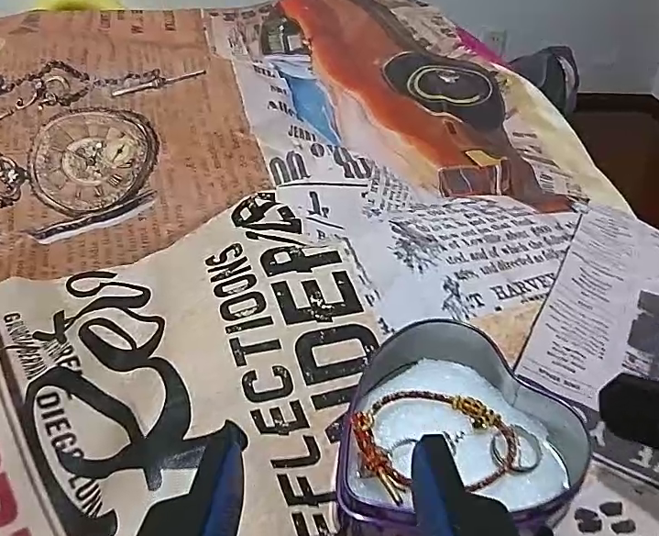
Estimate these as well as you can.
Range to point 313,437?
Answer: 23.3 centimeters
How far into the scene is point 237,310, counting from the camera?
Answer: 27.4 centimeters
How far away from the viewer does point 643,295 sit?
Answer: 30.6 centimeters
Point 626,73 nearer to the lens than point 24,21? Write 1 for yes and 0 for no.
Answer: 0
